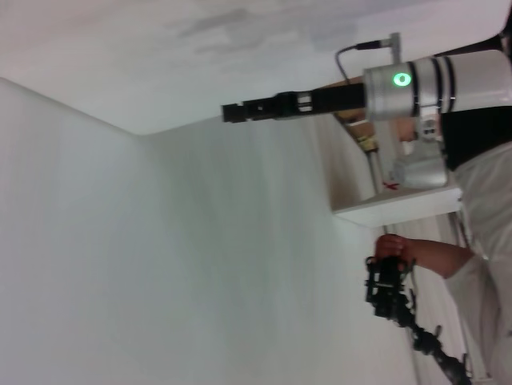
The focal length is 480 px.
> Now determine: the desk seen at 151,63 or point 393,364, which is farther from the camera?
point 393,364
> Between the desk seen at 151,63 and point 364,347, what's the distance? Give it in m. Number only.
1.6
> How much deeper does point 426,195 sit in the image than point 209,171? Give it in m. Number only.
0.8
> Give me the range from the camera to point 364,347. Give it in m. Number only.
1.9
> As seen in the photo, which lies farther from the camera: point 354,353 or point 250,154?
point 354,353
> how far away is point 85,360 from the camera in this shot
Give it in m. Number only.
0.6
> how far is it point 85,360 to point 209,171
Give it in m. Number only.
0.5
